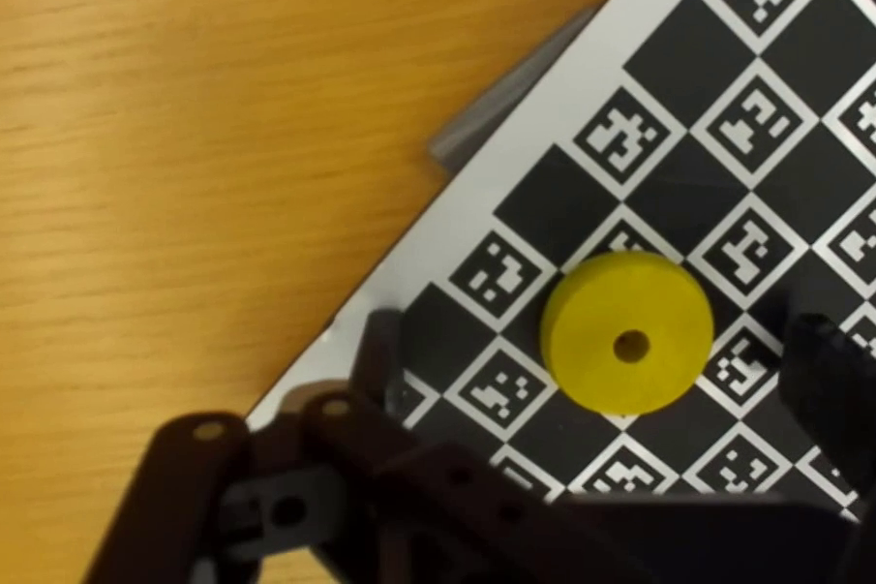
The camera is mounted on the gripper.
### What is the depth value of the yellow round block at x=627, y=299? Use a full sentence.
The depth of the yellow round block at x=627, y=299 is 15.0 cm.

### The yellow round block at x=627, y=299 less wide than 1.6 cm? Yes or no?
No.

